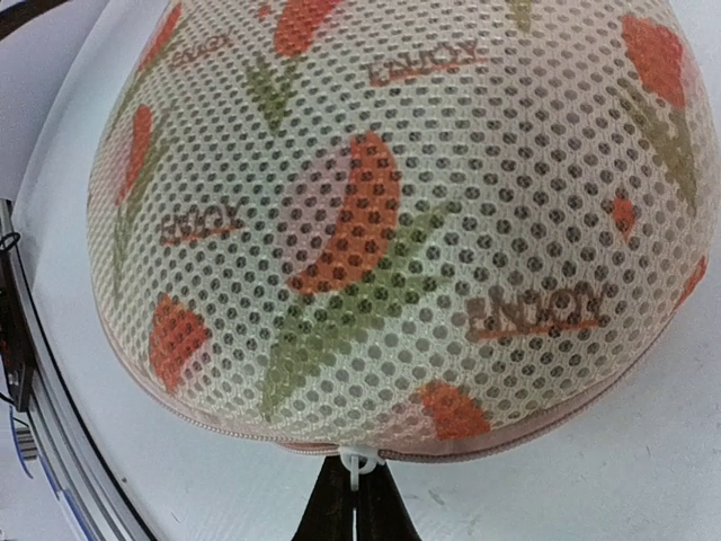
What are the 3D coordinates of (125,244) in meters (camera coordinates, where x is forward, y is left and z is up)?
(0.082, 0.054, 0.007)

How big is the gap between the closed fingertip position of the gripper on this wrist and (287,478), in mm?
54

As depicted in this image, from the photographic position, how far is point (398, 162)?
6.2 centimetres

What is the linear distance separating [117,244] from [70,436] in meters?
0.221

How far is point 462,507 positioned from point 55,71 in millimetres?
558

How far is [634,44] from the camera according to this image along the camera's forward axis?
51 millimetres

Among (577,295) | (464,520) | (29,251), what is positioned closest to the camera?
(577,295)

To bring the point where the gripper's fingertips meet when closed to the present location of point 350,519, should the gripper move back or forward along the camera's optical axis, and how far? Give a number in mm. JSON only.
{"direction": "back", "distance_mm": 28}

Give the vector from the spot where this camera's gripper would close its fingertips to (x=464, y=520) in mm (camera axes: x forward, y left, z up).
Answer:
(8, -35, -27)

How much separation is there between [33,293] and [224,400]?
35.0 cm

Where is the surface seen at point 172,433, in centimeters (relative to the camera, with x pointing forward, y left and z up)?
(16.4, 8.8, -7.9)

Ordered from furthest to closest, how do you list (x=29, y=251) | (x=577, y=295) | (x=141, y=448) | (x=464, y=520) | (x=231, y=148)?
(x=29, y=251) → (x=141, y=448) → (x=464, y=520) → (x=231, y=148) → (x=577, y=295)

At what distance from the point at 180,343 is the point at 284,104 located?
0.172ft

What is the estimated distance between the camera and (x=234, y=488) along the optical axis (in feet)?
0.471

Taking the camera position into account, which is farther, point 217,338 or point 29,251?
point 29,251

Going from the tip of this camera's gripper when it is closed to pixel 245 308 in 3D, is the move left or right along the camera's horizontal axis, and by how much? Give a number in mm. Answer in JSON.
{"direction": "left", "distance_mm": 20}

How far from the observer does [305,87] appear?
0.071 meters

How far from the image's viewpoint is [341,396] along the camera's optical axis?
63 mm

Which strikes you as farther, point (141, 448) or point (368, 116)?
point (141, 448)

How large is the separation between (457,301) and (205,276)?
47 millimetres

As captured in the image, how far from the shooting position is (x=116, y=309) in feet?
0.264

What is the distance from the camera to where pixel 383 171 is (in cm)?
6.3

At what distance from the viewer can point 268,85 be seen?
0.075 m

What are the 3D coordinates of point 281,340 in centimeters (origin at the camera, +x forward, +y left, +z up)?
(6.6, 1.2, -1.2)

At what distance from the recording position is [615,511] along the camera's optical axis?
0.081 meters

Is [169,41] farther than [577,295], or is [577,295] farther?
[169,41]

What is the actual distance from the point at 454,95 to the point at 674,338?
0.090 m
